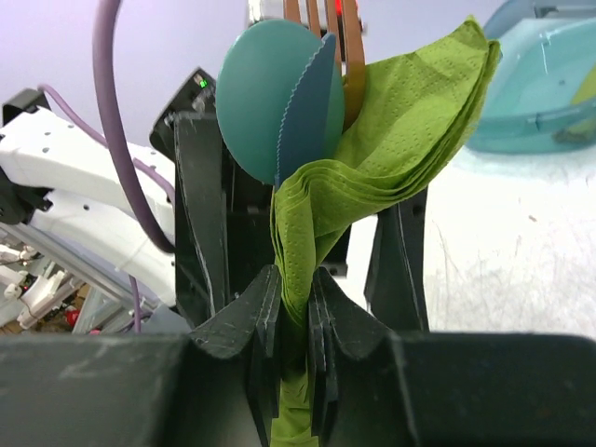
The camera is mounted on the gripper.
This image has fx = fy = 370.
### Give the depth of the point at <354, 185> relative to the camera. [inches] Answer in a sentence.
From the lens, the point at <354, 185> is about 3.9 inches away.

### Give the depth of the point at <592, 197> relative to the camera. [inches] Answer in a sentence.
From the lens, the point at <592, 197> is about 15.6 inches away.

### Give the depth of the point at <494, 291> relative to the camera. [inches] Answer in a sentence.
From the lens, the point at <494, 291> is about 15.5 inches away.

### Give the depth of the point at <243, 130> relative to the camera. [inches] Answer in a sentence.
From the lens, the point at <243, 130> is about 4.1 inches away.

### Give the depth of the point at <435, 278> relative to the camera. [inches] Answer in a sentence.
From the lens, the point at <435, 278> is about 17.6 inches away.

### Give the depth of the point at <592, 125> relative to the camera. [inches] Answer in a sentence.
From the lens, the point at <592, 125> is about 16.6 inches away.

